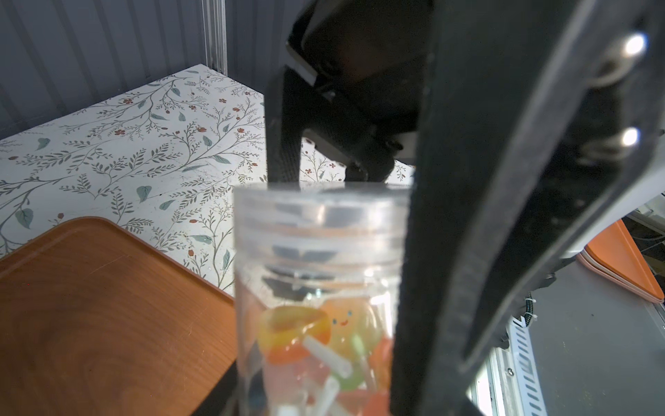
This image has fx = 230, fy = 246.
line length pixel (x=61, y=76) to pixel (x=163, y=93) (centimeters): 14.8
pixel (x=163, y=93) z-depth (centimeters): 49.6
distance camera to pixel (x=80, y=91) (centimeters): 40.4
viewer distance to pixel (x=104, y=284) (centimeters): 26.4
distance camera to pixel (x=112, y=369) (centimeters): 22.5
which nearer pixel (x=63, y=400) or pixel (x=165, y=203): pixel (x=63, y=400)
